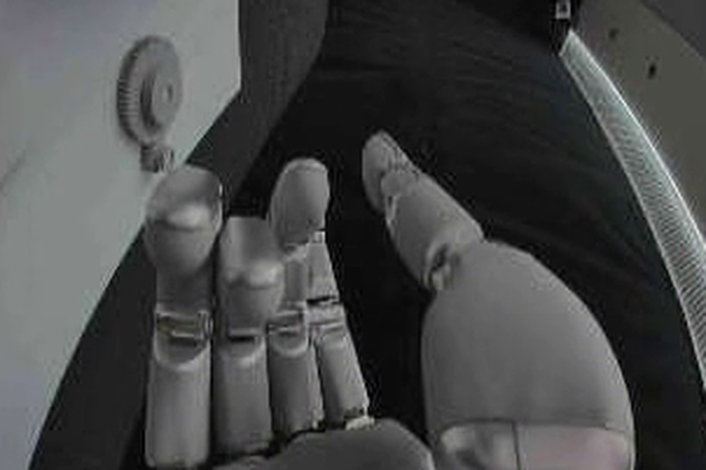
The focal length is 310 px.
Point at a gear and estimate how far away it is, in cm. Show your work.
Pixel: (148, 90)
Endpoints: (149, 40), (149, 146)
Size in the image = 146 - 40 = 106 px
Real size: about 6.0 cm
Depth = focal length * real size / size in the image = 310 * 6.0 / 106 = 17.5 cm
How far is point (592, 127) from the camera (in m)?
1.74
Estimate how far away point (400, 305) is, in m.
0.69
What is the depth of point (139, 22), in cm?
15.0
